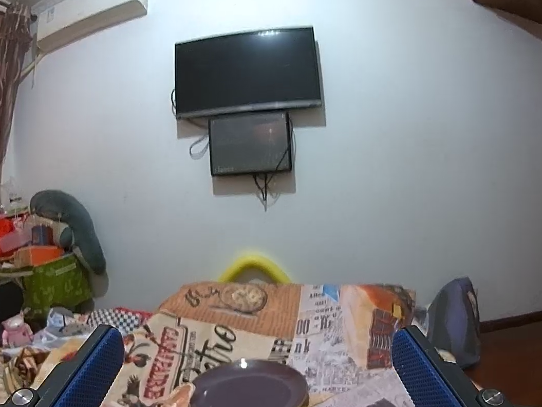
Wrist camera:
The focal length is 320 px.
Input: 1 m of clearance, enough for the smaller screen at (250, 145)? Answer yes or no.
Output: yes
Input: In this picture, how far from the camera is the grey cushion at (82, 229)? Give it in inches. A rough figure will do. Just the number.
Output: 63
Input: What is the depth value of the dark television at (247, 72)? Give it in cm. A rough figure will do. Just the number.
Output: 141
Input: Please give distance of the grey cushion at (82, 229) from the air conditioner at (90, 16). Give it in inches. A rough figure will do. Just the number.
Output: 52
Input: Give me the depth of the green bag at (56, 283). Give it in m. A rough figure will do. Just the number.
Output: 1.45
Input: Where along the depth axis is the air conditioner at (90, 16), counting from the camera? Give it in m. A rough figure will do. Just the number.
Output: 1.36
